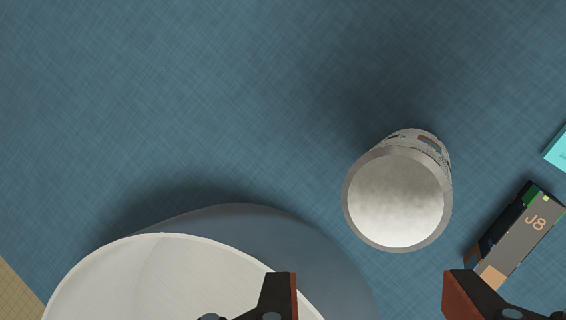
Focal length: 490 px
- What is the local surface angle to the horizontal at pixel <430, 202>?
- 0 degrees
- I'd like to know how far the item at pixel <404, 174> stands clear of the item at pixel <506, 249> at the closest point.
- 4.3 centimeters
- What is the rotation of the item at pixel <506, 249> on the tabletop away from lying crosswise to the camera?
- 57 degrees
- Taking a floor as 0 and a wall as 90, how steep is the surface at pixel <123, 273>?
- 86 degrees
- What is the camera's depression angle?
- 70 degrees
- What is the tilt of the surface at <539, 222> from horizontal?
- 0 degrees
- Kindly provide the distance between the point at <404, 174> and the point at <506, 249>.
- 12.4 centimeters
